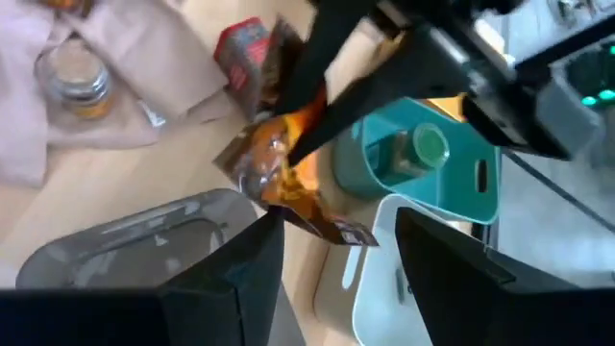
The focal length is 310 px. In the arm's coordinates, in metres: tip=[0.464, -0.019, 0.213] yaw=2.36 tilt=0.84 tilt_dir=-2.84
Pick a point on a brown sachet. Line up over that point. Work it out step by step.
Brown sachet: at (276, 184)
Where the gripper would land: (306, 235)
Gap right in the picture ≈ -0.015 m
Gap up in the picture ≈ 0.021 m
Picture right, in the arm's axes = (cos(yaw), sin(yaw)) = (cos(2.36), sin(2.36)) = (-0.710, 0.704)
Picture up, in the arm's axes = (-sin(yaw), cos(yaw)) = (-0.704, -0.710)
Move = gap right * picture right + gap up * picture up = -0.015 * (-0.710, 0.704) + 0.021 * (-0.704, -0.710) = (-0.004, -0.025) m
Goal = tip + move = (0.464, -0.019) + (-0.004, -0.025) = (0.460, -0.044) m
Length of the move = sqrt((-0.004)^2 + (-0.025)^2) = 0.025 m
Already lined up (within 0.02 m)? 0.025 >= 0.02, so no
